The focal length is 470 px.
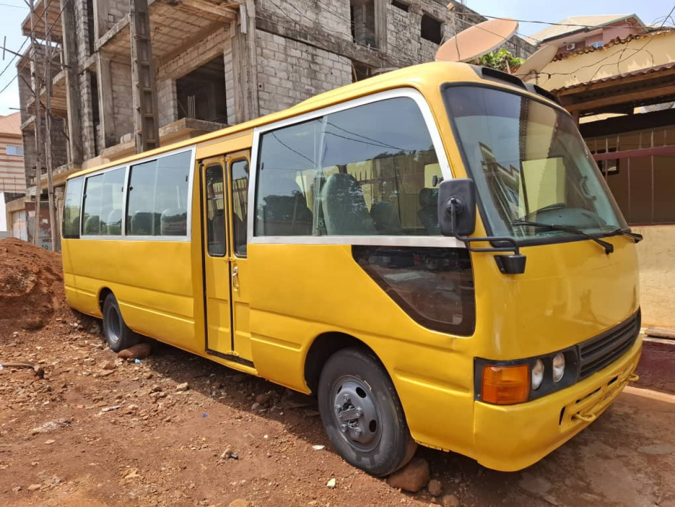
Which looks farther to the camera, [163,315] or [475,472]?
[163,315]

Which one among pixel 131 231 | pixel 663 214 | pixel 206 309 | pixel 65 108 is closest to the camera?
pixel 206 309

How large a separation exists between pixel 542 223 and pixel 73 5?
23.7 m

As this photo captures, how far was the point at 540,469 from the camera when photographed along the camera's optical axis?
126 inches

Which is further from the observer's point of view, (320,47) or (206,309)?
(320,47)

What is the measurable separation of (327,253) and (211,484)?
174 cm

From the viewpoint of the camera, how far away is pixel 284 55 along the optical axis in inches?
567

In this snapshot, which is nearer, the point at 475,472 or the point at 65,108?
the point at 475,472

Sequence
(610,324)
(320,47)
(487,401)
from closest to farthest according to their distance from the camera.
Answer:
(487,401) < (610,324) < (320,47)

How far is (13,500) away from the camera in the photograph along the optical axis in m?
2.99

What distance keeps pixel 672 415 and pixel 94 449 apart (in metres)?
4.73

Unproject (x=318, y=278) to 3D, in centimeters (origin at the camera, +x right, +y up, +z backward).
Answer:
(-13, -17, -323)

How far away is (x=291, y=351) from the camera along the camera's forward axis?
3512 mm

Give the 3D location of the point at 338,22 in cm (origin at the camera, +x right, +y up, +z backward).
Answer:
(5, 802, -1644)

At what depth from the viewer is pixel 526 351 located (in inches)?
93.0

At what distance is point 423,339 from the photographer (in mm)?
2621

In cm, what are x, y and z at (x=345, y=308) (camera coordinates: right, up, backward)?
(5, -36, -305)

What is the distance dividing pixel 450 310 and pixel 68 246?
671 centimetres

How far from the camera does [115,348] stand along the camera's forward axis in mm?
6332

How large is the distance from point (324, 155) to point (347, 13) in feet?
51.5

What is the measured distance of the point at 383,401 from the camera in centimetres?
295

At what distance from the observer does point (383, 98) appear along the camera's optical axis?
9.55 ft

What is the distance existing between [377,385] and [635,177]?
9599mm
